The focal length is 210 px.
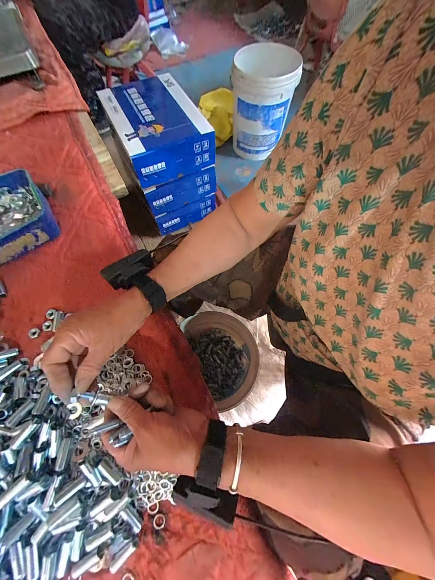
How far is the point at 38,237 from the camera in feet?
1.284

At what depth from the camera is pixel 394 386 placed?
238mm

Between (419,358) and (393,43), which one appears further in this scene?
(419,358)

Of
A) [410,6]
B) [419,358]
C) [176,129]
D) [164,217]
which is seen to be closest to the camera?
[410,6]

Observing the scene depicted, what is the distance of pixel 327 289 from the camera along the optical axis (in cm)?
29.5

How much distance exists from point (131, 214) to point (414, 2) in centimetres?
85.4

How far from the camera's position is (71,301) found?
0.368 m

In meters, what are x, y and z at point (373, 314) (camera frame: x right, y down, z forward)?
(0.173, 0.027, 0.233)

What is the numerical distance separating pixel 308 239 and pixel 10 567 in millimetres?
538

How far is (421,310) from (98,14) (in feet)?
4.918

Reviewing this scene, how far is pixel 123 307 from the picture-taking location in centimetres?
26.1

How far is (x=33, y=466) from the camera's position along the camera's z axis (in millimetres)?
259

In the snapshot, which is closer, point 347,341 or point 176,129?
point 347,341

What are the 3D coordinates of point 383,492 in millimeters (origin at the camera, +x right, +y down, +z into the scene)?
(163, 200, 208)

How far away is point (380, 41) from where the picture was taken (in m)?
0.156

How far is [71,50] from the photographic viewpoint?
968 millimetres

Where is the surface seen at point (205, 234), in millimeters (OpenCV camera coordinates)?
(-21, -93, 349)

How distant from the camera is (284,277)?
42.3cm

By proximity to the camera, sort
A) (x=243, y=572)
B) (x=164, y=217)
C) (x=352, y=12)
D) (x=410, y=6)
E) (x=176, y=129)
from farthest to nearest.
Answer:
(x=352, y=12) → (x=164, y=217) → (x=176, y=129) → (x=243, y=572) → (x=410, y=6)

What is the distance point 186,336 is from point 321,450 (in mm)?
524

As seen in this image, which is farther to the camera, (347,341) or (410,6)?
(347,341)

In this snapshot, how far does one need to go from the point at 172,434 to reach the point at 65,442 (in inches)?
6.47

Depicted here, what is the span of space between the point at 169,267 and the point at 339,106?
25.3 centimetres
